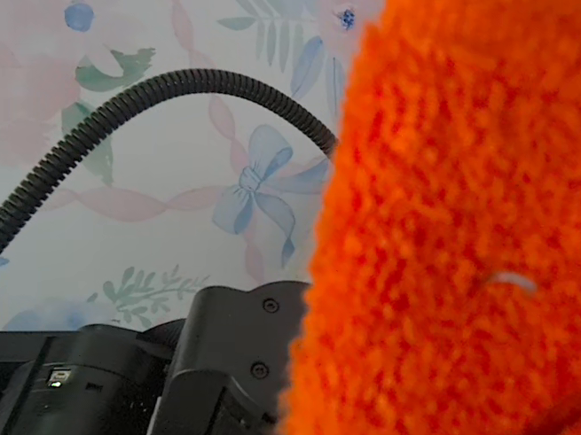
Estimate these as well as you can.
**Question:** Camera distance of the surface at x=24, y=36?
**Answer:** Around 73 cm

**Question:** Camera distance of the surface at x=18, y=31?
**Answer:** Around 73 cm

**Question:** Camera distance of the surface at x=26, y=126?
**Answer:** Around 74 cm

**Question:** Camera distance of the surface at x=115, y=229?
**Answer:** Around 79 cm

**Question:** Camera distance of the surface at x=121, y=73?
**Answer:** Around 77 cm

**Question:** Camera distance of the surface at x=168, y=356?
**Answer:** Around 25 cm

